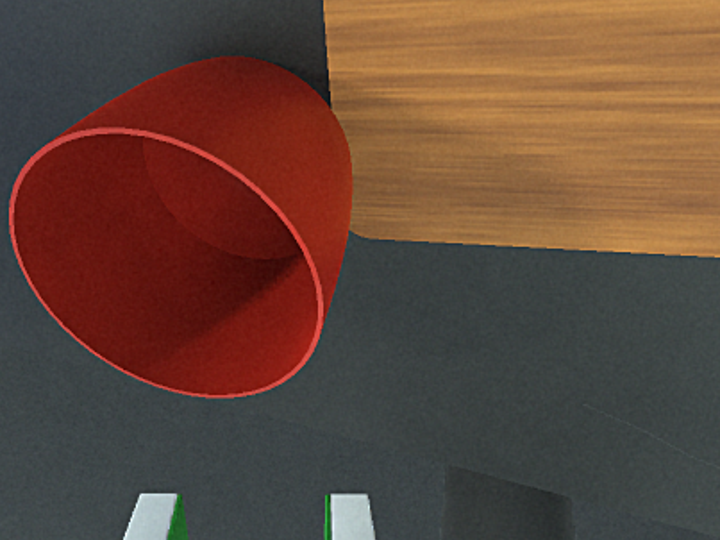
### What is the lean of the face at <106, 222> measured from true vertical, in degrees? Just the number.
4

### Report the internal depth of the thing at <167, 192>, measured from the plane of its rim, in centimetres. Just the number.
5.7

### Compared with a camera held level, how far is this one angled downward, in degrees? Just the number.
52

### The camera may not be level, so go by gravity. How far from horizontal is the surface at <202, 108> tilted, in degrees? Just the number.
89

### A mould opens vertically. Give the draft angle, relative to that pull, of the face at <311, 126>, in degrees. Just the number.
6

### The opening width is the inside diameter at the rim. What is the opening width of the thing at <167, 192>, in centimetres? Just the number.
7.5

